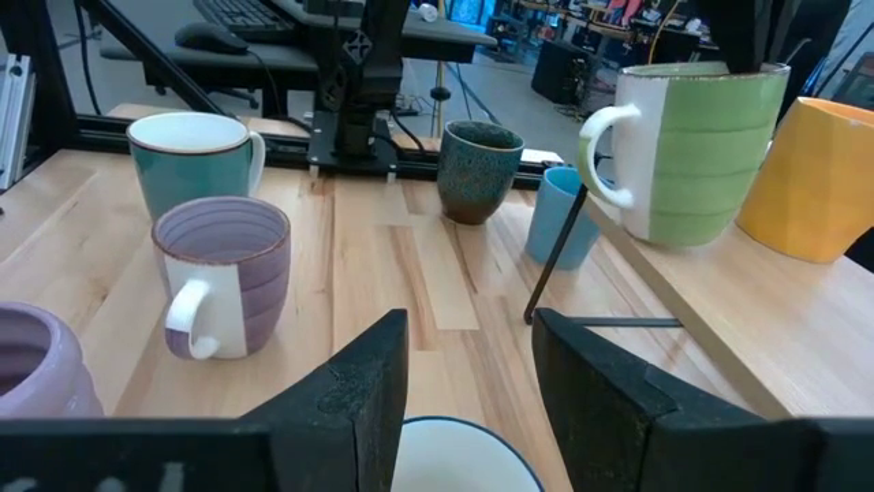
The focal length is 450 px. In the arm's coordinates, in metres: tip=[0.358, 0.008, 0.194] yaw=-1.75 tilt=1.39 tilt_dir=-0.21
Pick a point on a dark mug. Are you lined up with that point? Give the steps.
Dark mug: at (481, 148)
Where the gripper would land, going straight down: below the picture
Gap right in the picture ≈ 0.056 m
Gap up in the picture ≈ 0.407 m
Picture right, in the arm's axes = (cos(yaw), sin(yaw)) = (cos(-1.75), sin(-1.75)) = (-0.178, -0.984)
Picture up, in the arm's axes = (-sin(yaw), cos(yaw)) = (0.984, -0.178)
Move = gap right × picture right + gap up × picture up = 0.056 × (-0.178, -0.984) + 0.407 × (0.984, -0.178) = (0.391, -0.128) m
Target = tip + move = (0.358, 0.008) + (0.391, -0.128) = (0.749, -0.120) m
Length of the move = √(0.391² + (-0.128)²) = 0.411 m
Lined up (within 0.02 m)? 0.411 ≥ 0.02, so no
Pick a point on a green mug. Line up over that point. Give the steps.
Green mug: at (195, 149)
Where the gripper would land, going straight down: below the picture
Gap right in the picture ≈ -0.191 m
Gap up in the picture ≈ 0.259 m
Picture right, in the arm's axes = (cos(yaw), sin(yaw)) = (cos(-1.75), sin(-1.75)) = (-0.178, -0.984)
Picture up, in the arm's axes = (-sin(yaw), cos(yaw)) = (0.984, -0.178)
Move = gap right × picture right + gap up × picture up = -0.191 × (-0.178, -0.984) + 0.259 × (0.984, -0.178) = (0.289, 0.142) m
Target = tip + move = (0.358, 0.008) + (0.289, 0.142) = (0.647, 0.150) m
Length of the move = √(0.289² + 0.142²) = 0.322 m
Lined up to begin with (within 0.02 m)? 0.322 ≥ 0.02, so no
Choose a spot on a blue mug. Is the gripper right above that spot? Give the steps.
Blue mug: at (583, 238)
Where the gripper would land, going straight down: below the picture
Gap right in the picture ≈ 0.185 m
Gap up in the picture ≈ 0.352 m
Picture right, in the arm's axes = (cos(yaw), sin(yaw)) = (cos(-1.75), sin(-1.75)) = (-0.178, -0.984)
Picture up, in the arm's axes = (-sin(yaw), cos(yaw)) = (0.984, -0.178)
Move = gap right × picture right + gap up × picture up = 0.185 × (-0.178, -0.984) + 0.352 × (0.984, -0.178) = (0.313, -0.245) m
Target = tip + move = (0.358, 0.008) + (0.313, -0.245) = (0.671, -0.237) m
Length of the move = √(0.313² + (-0.245)²) = 0.397 m
Lined up (within 0.02 m)? 0.397 ≥ 0.02, so no
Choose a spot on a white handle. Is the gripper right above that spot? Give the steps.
White handle: at (186, 302)
Where the gripper would land, going straight down: below the picture
Gap right in the picture ≈ -0.141 m
Gap up in the picture ≈ 0.126 m
Picture right, in the arm's axes = (cos(yaw), sin(yaw)) = (cos(-1.75), sin(-1.75)) = (-0.178, -0.984)
Picture up, in the arm's axes = (-sin(yaw), cos(yaw)) = (0.984, -0.178)
Move = gap right × picture right + gap up × picture up = -0.141 × (-0.178, -0.984) + 0.126 × (0.984, -0.178) = (0.149, 0.116) m
Target = tip + move = (0.358, 0.008) + (0.149, 0.116) = (0.507, 0.124) m
Length of the move = √(0.149² + 0.116²) = 0.189 m
Lined up (within 0.02 m)? 0.189 ≥ 0.02, so no
